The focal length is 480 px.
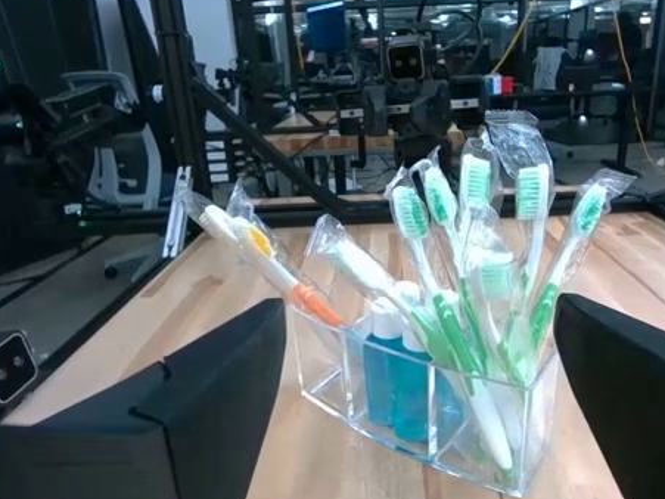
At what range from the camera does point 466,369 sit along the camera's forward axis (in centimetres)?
24.7

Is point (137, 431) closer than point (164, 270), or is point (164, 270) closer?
point (137, 431)

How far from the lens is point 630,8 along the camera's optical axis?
4.106m

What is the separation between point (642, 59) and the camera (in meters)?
4.206

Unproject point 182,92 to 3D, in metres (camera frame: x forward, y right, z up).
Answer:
(0.728, -0.219, 0.232)

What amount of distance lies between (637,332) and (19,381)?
1.512ft

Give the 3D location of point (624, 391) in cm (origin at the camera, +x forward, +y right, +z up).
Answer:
(7.7, 5.0, -2.5)

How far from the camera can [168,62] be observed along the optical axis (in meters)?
0.714

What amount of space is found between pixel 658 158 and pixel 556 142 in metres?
0.980

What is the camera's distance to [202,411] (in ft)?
0.227

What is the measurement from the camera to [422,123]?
518 mm

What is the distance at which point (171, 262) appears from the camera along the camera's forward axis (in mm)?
686

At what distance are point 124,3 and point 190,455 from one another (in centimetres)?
441.0

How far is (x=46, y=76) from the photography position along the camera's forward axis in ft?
10.799

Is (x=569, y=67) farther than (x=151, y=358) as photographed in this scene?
Yes

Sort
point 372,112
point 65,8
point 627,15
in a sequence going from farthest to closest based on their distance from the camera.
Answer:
point 627,15 > point 65,8 > point 372,112

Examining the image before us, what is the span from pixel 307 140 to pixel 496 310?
158.0 centimetres

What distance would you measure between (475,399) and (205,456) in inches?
8.10

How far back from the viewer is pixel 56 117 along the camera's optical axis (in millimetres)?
803

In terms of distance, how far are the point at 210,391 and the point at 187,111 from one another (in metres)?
0.732

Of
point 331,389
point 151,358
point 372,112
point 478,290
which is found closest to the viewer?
point 478,290

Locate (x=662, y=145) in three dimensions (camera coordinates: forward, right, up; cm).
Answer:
(452.7, 339.2, 106.9)
